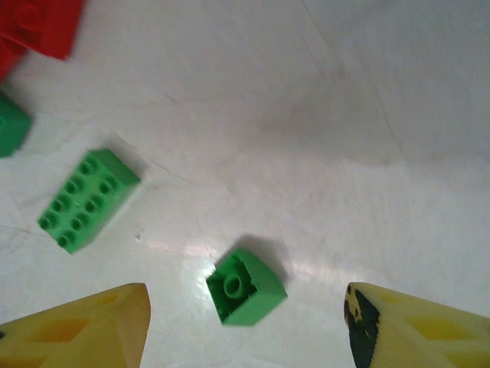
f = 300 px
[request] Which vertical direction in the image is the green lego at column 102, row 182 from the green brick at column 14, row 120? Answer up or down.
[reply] Down.
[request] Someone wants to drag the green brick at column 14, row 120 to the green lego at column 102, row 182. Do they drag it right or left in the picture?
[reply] Right.
